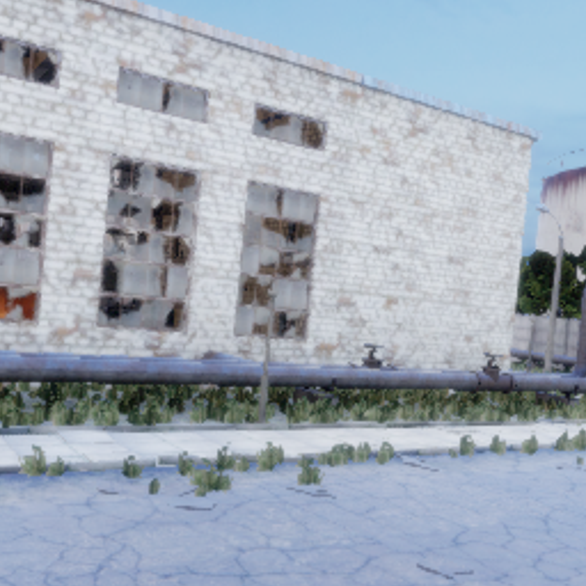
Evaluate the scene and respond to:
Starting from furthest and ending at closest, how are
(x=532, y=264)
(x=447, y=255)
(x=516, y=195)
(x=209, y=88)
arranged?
1. (x=532, y=264)
2. (x=516, y=195)
3. (x=447, y=255)
4. (x=209, y=88)

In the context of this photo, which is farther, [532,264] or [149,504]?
[532,264]

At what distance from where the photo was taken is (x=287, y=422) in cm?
1864

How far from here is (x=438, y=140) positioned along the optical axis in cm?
2846

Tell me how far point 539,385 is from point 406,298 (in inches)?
232

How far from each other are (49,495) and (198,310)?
1318cm

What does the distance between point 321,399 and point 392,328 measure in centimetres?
763

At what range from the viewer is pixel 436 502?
1199 centimetres

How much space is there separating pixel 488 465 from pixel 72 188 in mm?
13843

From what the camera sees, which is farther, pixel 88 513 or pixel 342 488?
pixel 342 488

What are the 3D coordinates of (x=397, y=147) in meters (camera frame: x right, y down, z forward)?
(3.98, -5.38, 27.44)

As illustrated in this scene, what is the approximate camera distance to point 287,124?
98.4 feet

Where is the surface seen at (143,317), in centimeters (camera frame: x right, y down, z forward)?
(-819, 142, 4126)

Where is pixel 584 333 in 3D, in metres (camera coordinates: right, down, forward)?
(11.72, 1.64, 28.54)

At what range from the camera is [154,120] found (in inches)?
892

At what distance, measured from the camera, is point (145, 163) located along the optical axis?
22.7 metres

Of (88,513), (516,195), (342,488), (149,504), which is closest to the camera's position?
(88,513)

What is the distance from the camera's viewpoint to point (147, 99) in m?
30.4

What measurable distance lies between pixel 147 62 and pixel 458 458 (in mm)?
14762

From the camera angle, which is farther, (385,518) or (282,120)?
(282,120)

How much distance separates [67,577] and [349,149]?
2077 cm

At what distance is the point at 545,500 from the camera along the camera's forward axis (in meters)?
12.8

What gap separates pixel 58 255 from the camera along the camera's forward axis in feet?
70.1
